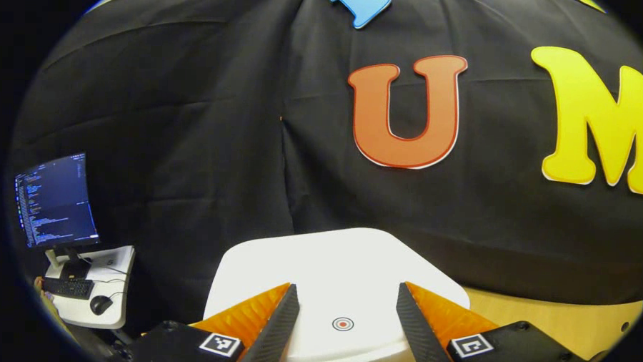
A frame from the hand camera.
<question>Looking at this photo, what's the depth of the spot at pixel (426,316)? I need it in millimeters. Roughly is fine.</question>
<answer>88</answer>
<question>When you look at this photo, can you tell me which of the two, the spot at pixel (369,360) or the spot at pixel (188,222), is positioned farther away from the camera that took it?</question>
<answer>spot at pixel (188,222)</answer>
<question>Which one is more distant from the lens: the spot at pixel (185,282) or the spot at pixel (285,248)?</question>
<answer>spot at pixel (185,282)</answer>
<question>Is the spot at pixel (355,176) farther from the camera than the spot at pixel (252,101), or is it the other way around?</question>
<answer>spot at pixel (252,101)</answer>
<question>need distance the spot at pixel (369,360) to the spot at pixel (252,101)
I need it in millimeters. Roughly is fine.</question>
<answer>765</answer>
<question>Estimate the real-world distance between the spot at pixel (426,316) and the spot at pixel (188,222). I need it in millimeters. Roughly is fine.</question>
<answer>796</answer>
